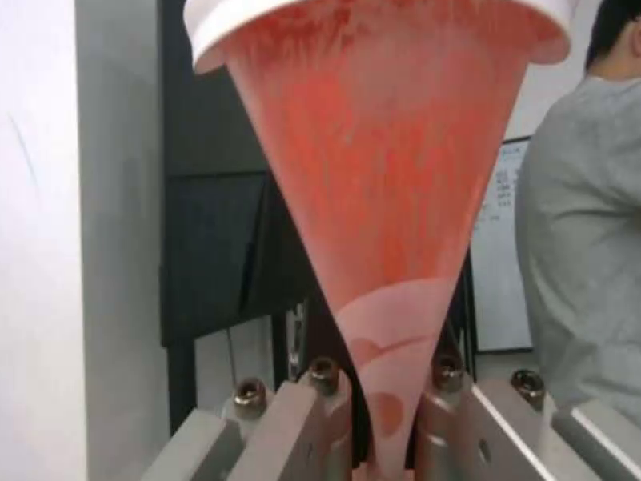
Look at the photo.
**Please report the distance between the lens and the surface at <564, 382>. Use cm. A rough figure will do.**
76cm

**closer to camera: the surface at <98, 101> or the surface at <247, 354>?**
the surface at <98, 101>

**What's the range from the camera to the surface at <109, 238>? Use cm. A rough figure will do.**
74cm

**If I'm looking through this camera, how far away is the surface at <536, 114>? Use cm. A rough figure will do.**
233cm

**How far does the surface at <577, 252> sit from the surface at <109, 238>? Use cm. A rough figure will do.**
89cm

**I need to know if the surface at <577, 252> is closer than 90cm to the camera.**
yes

